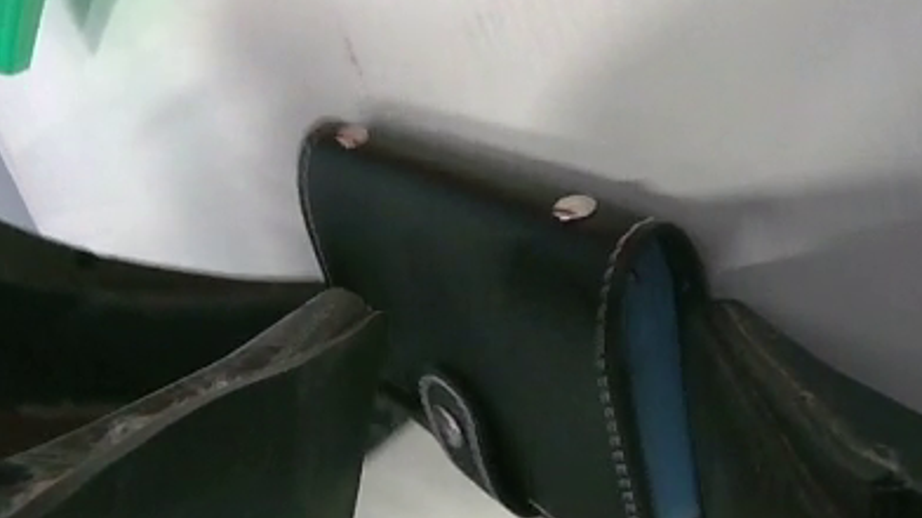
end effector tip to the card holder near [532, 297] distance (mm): 6
